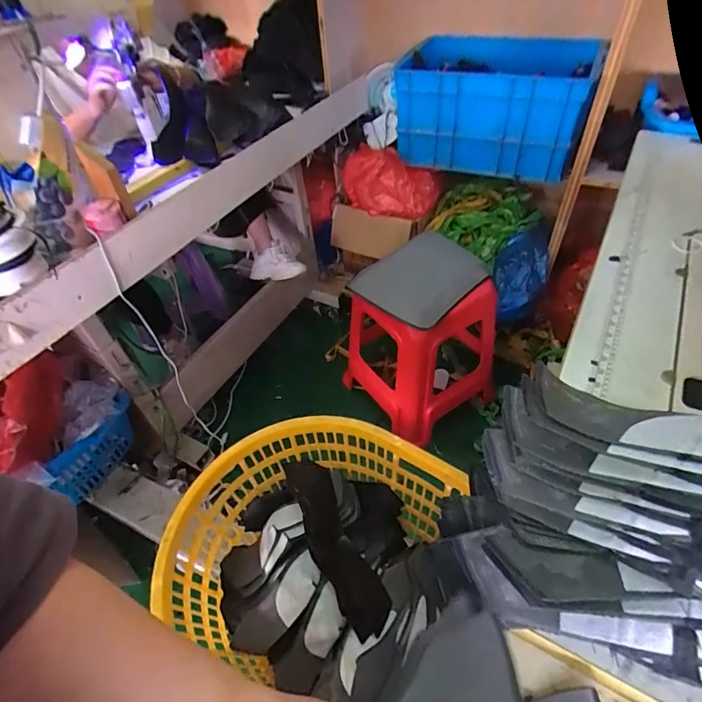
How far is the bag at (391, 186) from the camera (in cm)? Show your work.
Edges: (342, 182), (440, 182)
Actual span: about 35.7 cm
Span in pixels = 440 - 342 = 98 px
Focal length: about 430 px
Distance = focal length * actual span / span in pixels = 430 * 35.7 / 98 = 156.6 cm
